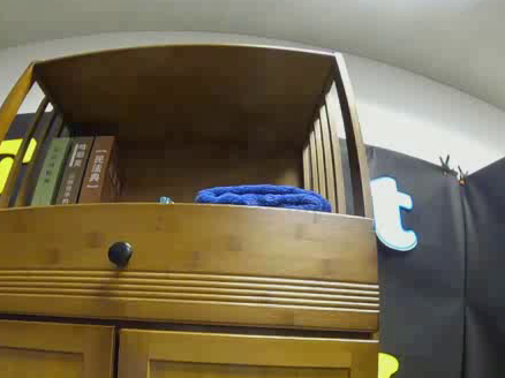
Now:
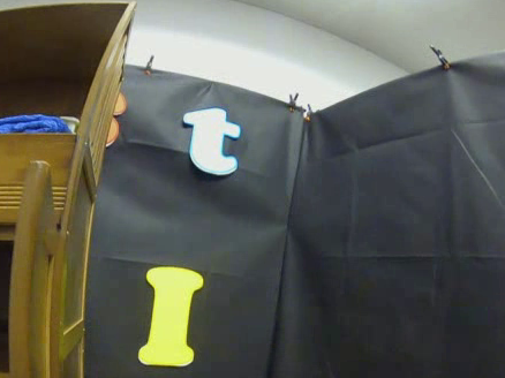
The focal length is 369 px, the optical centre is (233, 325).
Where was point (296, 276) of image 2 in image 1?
[481, 349]
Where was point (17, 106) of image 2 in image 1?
[196, 170]
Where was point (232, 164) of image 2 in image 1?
[412, 238]
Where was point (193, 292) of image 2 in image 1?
[389, 375]
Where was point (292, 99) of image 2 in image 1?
[444, 162]
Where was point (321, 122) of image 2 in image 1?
[479, 187]
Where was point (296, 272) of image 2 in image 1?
[481, 346]
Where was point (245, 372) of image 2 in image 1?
out of view
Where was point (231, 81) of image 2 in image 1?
[385, 144]
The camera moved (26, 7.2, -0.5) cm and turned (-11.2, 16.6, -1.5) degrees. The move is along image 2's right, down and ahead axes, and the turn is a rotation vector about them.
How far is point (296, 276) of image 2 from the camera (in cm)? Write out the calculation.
Same point in image 1: (481, 349)
Lens distortion: too large to triangulate
Estimated depth ≈ 112.9 cm
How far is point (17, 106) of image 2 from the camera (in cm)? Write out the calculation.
Same point in image 1: (196, 170)
Lens distortion: too large to triangulate
Estimated depth ≈ 65.7 cm
